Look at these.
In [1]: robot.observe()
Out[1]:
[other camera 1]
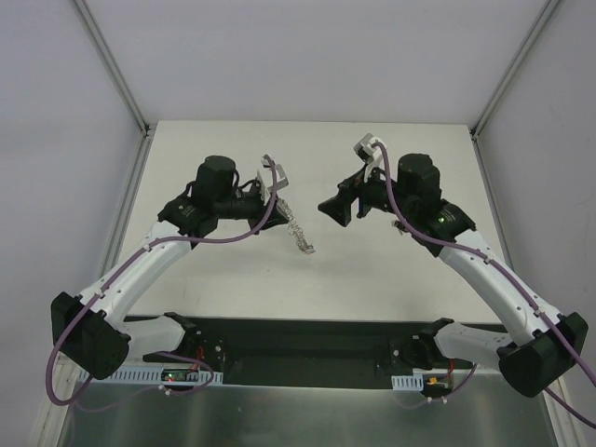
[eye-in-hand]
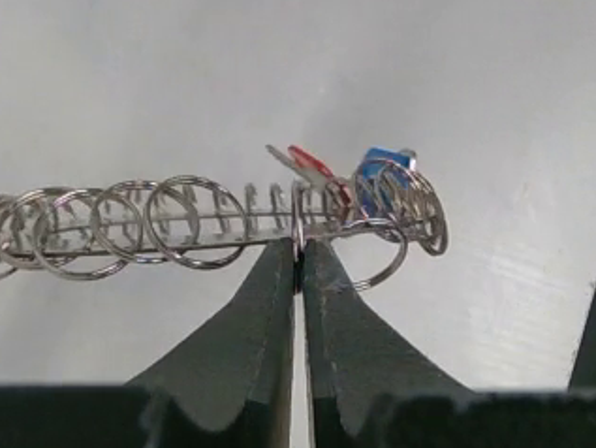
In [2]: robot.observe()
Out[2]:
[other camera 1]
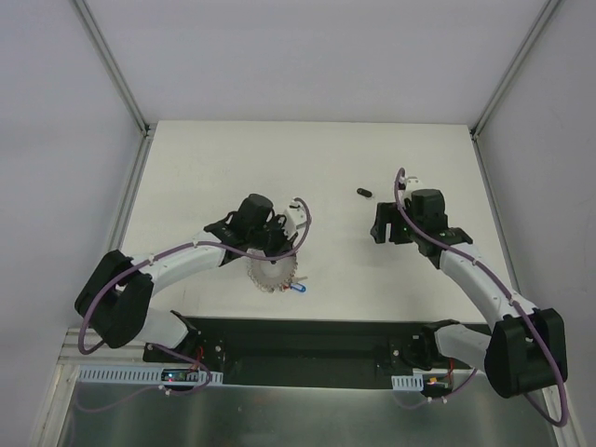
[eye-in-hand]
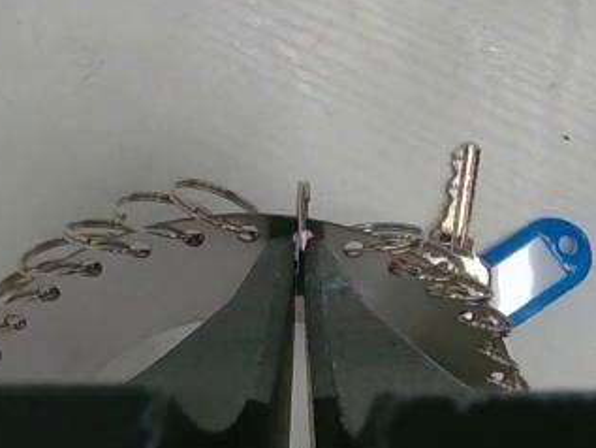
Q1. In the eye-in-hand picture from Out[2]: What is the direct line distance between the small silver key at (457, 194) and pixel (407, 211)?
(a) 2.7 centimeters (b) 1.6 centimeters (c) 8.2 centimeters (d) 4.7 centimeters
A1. (b) 1.6 centimeters

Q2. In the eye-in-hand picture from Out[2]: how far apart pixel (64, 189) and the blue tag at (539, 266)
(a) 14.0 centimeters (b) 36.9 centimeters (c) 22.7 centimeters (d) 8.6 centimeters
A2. (a) 14.0 centimeters

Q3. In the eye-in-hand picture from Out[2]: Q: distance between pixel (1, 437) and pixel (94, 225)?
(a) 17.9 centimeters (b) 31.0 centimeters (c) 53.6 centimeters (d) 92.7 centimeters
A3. (a) 17.9 centimeters

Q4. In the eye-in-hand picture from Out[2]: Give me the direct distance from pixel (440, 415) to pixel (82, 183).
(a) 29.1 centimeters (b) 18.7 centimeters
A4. (b) 18.7 centimeters

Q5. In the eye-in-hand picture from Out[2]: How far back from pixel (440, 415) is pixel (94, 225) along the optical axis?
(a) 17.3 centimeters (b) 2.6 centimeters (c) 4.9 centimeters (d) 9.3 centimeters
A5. (a) 17.3 centimeters

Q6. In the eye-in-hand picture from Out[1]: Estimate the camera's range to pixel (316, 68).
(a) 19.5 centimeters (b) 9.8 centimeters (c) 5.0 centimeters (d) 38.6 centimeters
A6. (d) 38.6 centimeters

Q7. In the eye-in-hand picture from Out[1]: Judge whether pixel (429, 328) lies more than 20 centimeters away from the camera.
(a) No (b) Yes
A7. (b) Yes

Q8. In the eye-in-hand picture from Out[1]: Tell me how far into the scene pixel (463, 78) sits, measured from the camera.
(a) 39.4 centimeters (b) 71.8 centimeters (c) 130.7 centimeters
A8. (a) 39.4 centimeters

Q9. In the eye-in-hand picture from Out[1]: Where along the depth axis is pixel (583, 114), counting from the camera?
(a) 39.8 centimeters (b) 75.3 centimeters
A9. (a) 39.8 centimeters

